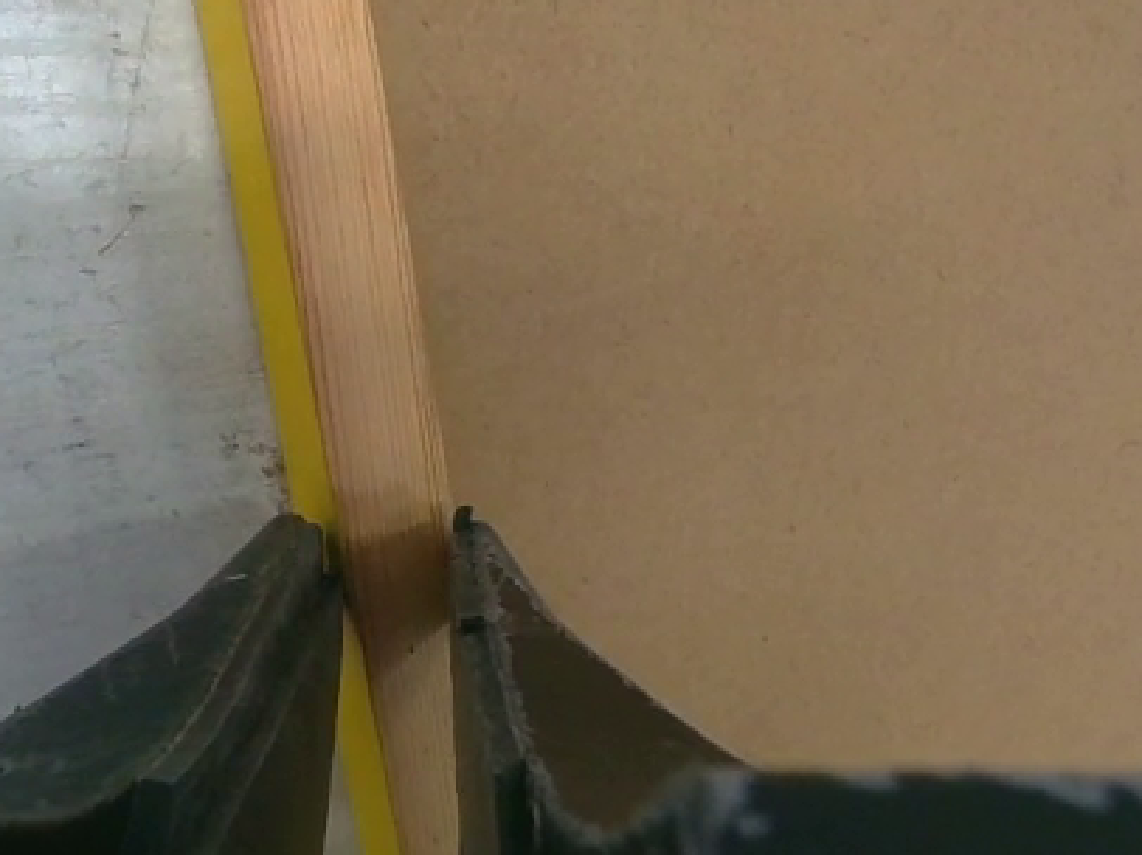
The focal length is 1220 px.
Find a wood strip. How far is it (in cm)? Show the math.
Position in the image: (369, 288)
Edge pixels: (315, 389), (426, 370)
Apparent size = sqrt((426 - 315)^2 + (389 - 370)^2) = 113 px
Actual size: about 1.4 cm
Distance from the camera = focal length * actual size / apparent size = 1220 * 1.4 / 113 = 15.1 cm
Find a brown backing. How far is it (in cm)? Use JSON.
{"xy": [1008, 66], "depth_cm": 19.1}
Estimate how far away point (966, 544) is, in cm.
20.1
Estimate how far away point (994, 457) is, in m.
0.201
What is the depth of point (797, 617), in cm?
18.9
